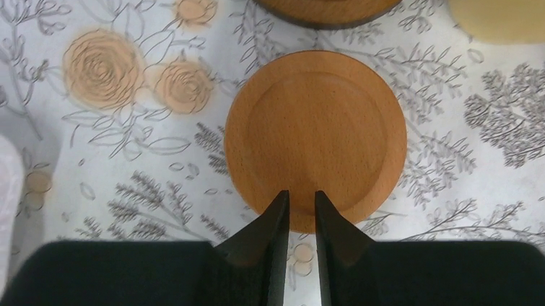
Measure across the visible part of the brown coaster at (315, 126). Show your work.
Physical size ≈ 8.8 cm
Edge pixels: (227, 159), (404, 120)
Apparent size = √((404 - 227)² + (159 - 120)²) = 181 px
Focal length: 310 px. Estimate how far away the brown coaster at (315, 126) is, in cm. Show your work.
Depth = focal length × physical size / apparent size = 310 × 8.8 / 181 = 15.1 cm
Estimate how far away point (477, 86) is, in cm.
15.9
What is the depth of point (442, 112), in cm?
15.9
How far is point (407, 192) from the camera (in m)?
0.161
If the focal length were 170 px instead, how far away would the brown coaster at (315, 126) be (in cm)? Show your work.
Depth = focal length × physical size / apparent size = 170 × 8.8 / 181 = 8.3 cm
